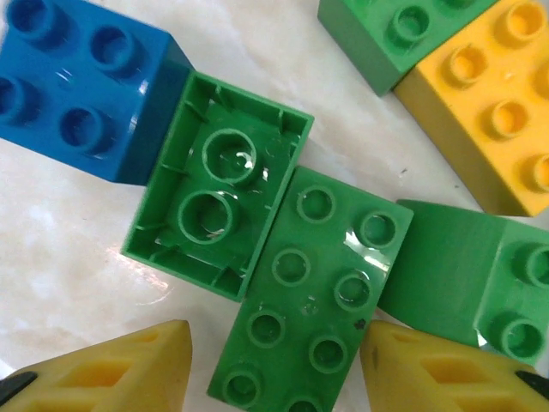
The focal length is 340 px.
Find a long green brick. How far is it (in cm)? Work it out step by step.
Location: (313, 292)
Endpoints: (252, 279), (365, 325)
Size in pixels = √((365 - 252)² + (325 - 279)²) = 122 px
Physical size ≈ 2.9 cm
Depth = focal length · physical size / size in pixels = 340 · 2.9 / 122 = 8.1 cm
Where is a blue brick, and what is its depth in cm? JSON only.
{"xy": [86, 86], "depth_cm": 7.2}
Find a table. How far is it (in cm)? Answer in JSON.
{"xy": [51, 257], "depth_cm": 10.5}
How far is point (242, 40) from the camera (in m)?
0.102
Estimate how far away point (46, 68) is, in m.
0.073
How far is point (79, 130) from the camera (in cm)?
7.3
